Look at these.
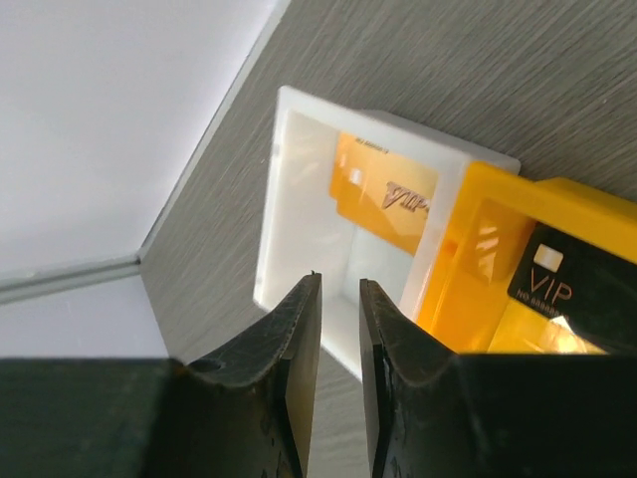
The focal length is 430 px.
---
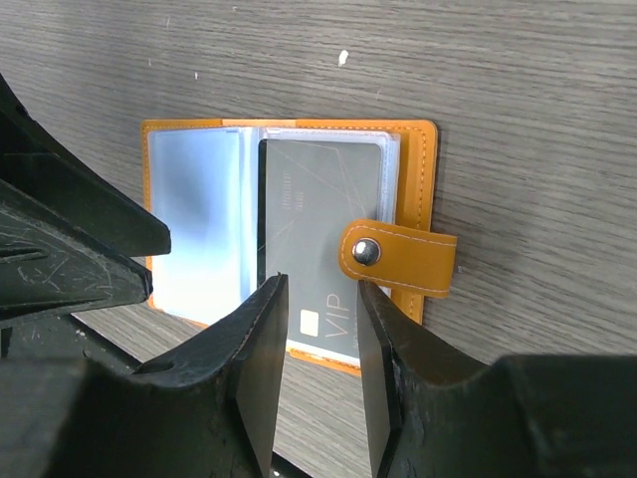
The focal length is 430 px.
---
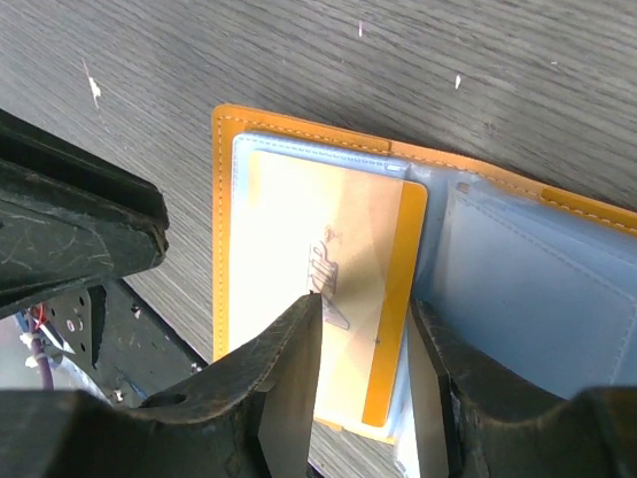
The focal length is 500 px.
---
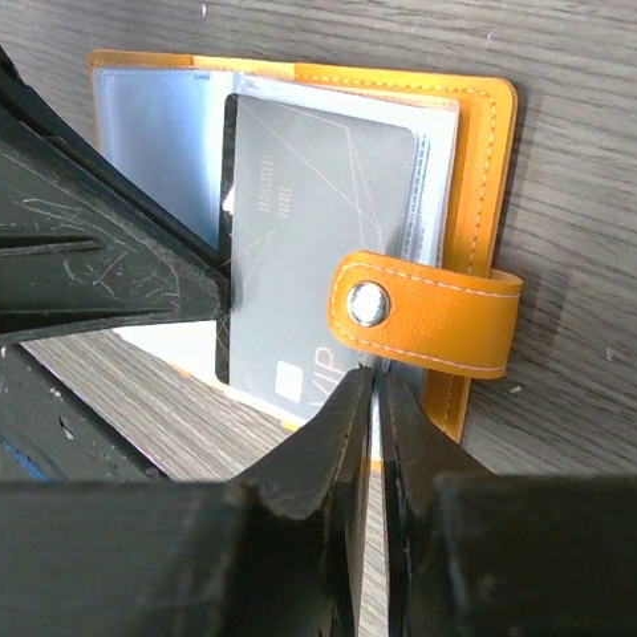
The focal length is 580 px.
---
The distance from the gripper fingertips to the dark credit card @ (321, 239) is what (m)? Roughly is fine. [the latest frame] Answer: 0.04
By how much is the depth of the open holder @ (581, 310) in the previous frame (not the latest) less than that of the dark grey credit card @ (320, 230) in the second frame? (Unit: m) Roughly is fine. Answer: 0.06
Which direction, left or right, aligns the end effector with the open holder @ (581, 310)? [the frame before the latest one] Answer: right
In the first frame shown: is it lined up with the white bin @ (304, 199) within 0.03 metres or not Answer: no
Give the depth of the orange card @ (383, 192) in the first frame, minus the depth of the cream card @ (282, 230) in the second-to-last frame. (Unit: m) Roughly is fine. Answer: 0.09
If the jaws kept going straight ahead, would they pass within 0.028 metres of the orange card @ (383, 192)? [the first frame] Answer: no
